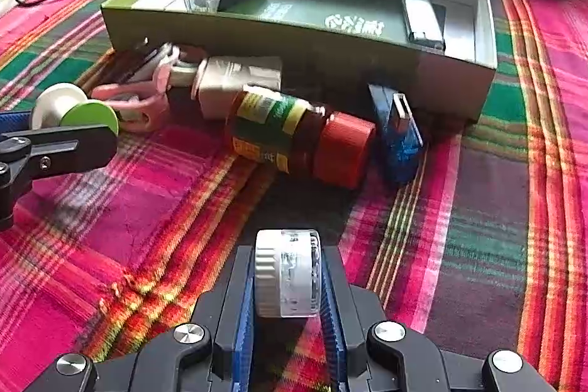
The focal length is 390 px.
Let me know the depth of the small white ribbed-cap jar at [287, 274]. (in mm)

Somewhere near 103 mm.

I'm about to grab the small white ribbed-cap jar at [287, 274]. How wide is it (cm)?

Probably around 1.8 cm.

